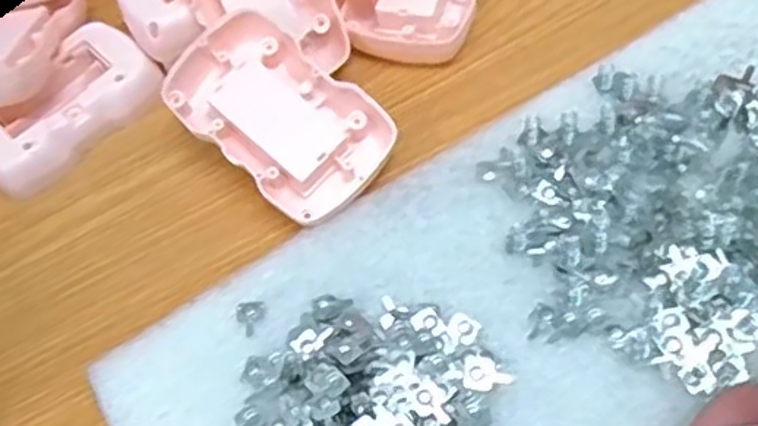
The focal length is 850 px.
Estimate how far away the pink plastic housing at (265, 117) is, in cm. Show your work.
Edges: (196, 38), (364, 189)
True span ≈ 8.8 cm
Span in pixels = √((364 - 196)² + (189 - 38)²) = 226 px
Depth = focal length · true span / span in pixels = 850 · 8.8 / 226 = 33.1 cm
